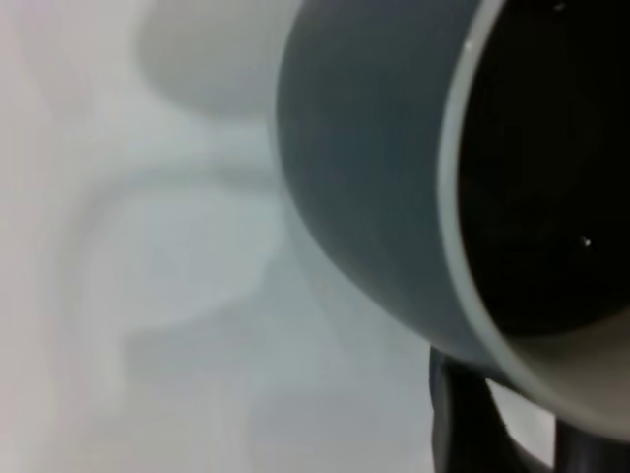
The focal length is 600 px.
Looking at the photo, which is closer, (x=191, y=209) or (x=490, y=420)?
(x=490, y=420)

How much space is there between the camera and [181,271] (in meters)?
0.174

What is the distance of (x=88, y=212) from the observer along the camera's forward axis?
164mm

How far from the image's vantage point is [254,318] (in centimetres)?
18.4

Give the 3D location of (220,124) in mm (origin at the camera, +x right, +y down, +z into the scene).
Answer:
(-25, -32, 165)

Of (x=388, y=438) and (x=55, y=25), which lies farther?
(x=388, y=438)

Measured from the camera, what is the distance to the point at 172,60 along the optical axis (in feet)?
0.516

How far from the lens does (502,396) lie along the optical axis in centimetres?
21.6

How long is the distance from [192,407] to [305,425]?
0.038m

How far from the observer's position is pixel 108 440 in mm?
184

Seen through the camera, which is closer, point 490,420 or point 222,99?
point 490,420

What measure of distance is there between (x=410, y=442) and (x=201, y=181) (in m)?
0.117

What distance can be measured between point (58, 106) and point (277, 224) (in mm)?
66

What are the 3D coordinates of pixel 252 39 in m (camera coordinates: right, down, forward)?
(-0.015, -0.054, 0.160)

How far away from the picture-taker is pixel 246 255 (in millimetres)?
177

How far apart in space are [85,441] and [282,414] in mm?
60

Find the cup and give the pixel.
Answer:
(364,186)

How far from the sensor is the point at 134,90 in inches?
6.19
